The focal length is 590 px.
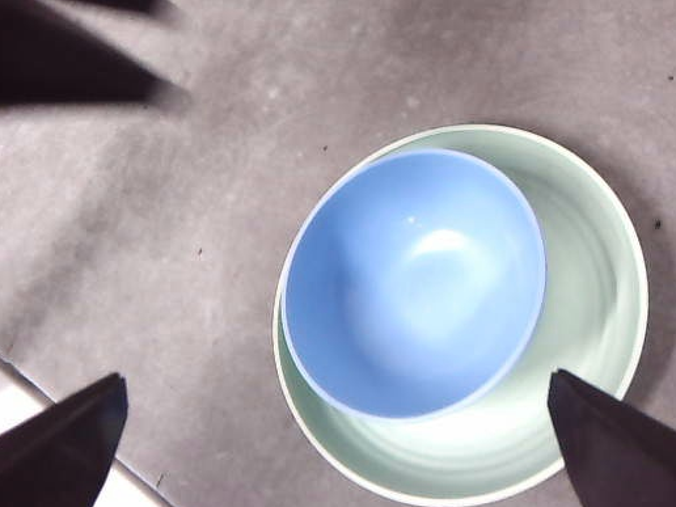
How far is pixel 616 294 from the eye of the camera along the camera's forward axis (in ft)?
0.922

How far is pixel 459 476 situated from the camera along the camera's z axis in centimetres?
28.5

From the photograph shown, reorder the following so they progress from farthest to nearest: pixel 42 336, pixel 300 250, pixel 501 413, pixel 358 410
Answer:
1. pixel 42 336
2. pixel 300 250
3. pixel 501 413
4. pixel 358 410

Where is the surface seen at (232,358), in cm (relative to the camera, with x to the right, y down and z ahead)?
(-7.1, 7.0, 39.6)

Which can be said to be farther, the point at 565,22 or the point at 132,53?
the point at 132,53

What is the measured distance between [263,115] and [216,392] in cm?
21.3

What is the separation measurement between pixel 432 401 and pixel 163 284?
257 millimetres

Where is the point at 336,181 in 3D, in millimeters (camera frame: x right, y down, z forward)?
(-1, -49, 403)

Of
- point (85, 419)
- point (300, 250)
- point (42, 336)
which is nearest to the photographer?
point (85, 419)

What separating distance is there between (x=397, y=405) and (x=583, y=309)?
0.105 metres

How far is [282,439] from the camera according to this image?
356 mm

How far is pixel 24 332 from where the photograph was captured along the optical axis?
0.521 m

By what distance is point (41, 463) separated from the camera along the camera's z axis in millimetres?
93

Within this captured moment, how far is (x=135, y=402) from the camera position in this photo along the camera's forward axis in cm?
42.5

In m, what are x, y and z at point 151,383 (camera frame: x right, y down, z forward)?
(-0.133, 0.093, 0.424)

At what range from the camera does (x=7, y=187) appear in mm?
624

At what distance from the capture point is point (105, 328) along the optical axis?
469 millimetres

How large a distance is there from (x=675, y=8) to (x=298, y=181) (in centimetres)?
24.8

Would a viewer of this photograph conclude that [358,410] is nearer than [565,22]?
Yes

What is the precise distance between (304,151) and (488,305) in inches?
7.28

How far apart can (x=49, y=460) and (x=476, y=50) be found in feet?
1.171

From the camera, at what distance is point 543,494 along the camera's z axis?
0.910 feet

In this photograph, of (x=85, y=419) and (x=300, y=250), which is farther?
(x=300, y=250)
